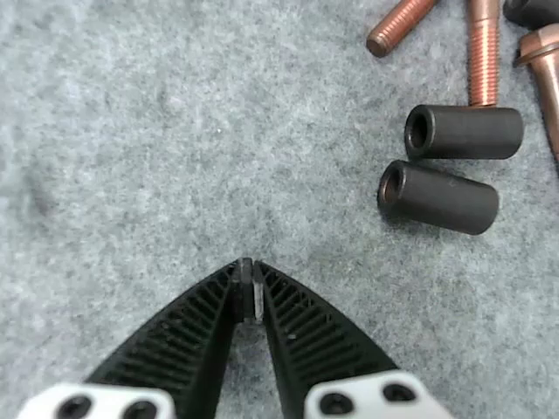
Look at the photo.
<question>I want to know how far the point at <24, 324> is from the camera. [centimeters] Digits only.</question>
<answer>14</answer>
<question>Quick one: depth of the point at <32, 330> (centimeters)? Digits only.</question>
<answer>14</answer>
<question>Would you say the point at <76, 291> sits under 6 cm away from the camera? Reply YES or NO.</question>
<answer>NO</answer>
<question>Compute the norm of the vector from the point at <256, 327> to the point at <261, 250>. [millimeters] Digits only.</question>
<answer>30</answer>
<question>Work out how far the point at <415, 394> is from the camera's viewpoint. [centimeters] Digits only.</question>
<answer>7</answer>
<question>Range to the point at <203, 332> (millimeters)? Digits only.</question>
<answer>99</answer>
